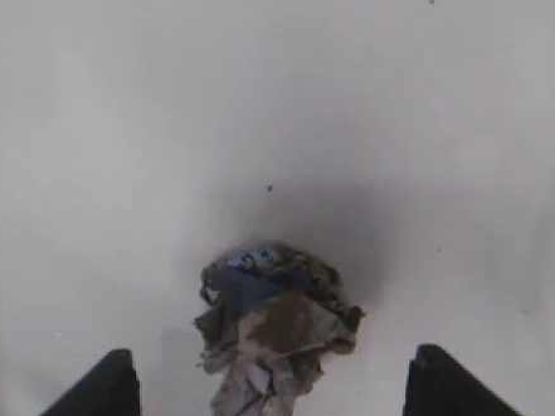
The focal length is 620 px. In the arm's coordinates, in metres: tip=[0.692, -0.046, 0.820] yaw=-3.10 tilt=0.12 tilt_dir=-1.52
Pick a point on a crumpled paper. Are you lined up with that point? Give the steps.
Crumpled paper: pixel (273, 337)
Spot straight below the gripper: (269, 361)
Error right in the image ≈ 0.001 m
Error up in the image ≈ 0.005 m
Image right, in the arm's axes = (cos(yaw), sin(yaw)) = (cos(-3.10), sin(-3.10)) = (-0.999, -0.042)
Image up, in the arm's axes = (-sin(yaw), cos(yaw)) = (0.042, -0.999)
Move = error right × image right + error up × image up = 0.001 × (-0.999, -0.042) + 0.005 × (0.042, -0.999) = (-0.001, -0.005) m
Target = tip + move = (0.692, -0.046) + (-0.001, -0.005) = (0.691, -0.051) m
Distance to move = √((-0.001)² + (-0.005)²) = 0.005 m
Lined up (within 0.02 m)? 0.005 < 0.02, so yes
